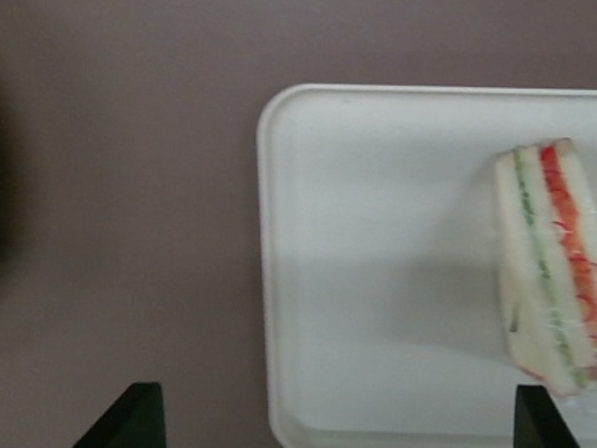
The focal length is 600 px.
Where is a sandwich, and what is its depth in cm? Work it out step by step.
Pixel: (564, 271)
Endpoints: (521, 148), (582, 390)
Span in pixels = sqrt((582 - 521)^2 + (390 - 148)^2) = 250 px
True span: about 14.4 cm
Distance from the camera = focal length * true span / span in pixels = 600 * 14.4 / 250 = 34.6 cm
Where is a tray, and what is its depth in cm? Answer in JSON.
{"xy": [384, 283], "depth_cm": 39.7}
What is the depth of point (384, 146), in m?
0.373
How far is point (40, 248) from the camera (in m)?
0.402
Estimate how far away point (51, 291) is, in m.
0.410
